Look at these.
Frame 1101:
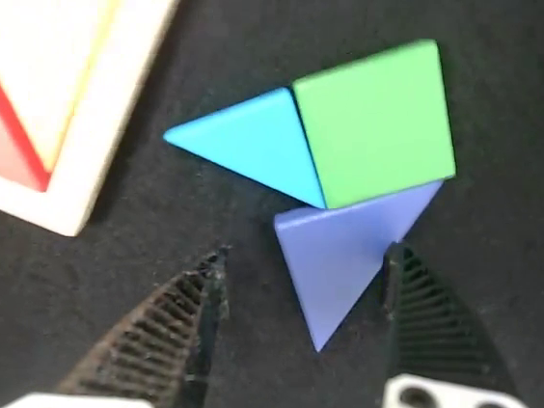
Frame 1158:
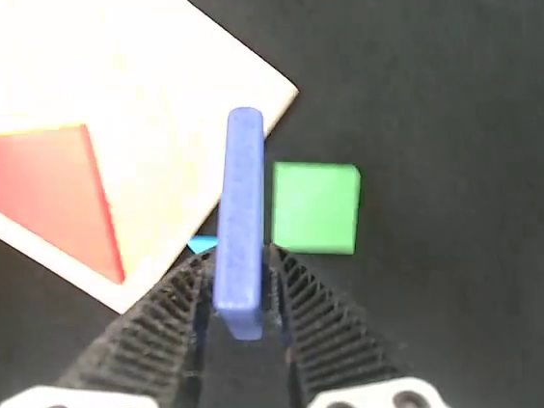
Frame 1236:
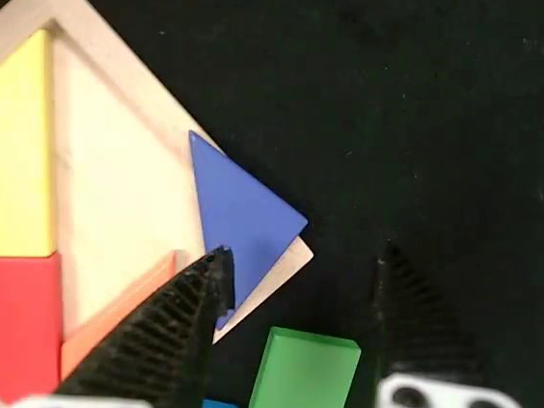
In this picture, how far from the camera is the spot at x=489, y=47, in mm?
158 mm.

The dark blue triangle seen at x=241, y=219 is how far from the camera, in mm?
150 mm.

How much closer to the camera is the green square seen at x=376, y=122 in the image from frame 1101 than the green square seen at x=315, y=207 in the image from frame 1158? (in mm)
79 mm.

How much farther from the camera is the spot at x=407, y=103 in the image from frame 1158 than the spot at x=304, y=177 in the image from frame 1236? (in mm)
40 mm.

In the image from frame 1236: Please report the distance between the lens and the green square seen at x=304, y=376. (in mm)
166 mm.

